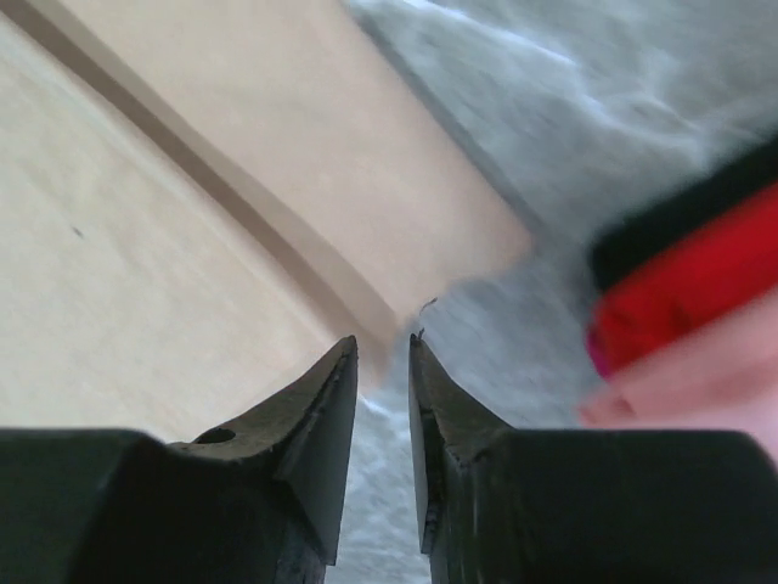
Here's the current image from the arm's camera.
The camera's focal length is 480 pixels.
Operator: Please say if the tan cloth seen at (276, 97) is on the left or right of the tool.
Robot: left
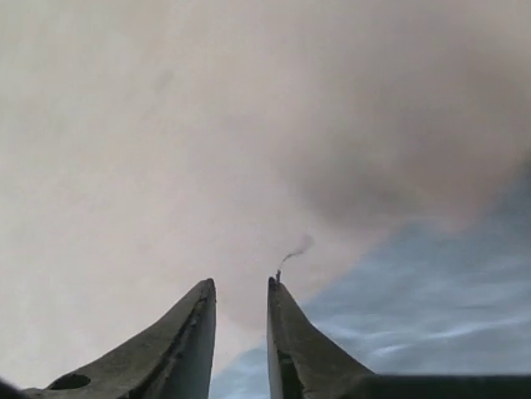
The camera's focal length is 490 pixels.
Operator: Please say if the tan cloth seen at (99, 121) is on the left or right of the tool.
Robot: left
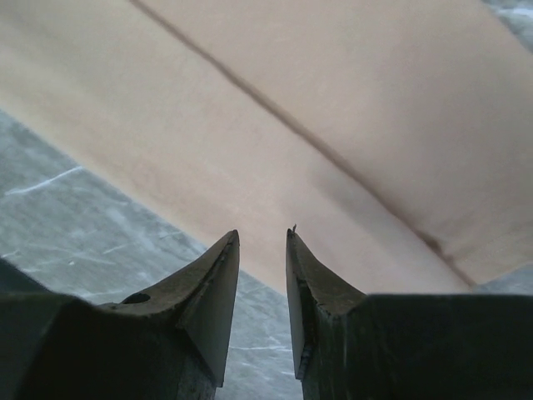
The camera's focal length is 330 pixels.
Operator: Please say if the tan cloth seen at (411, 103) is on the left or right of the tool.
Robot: right
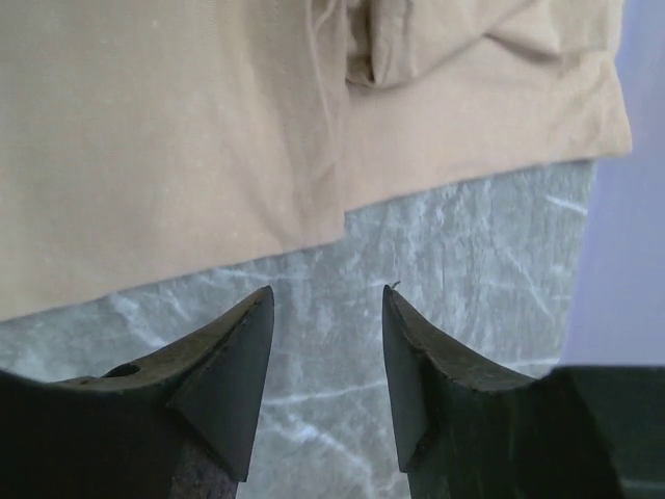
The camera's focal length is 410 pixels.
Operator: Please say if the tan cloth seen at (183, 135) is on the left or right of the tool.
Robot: left
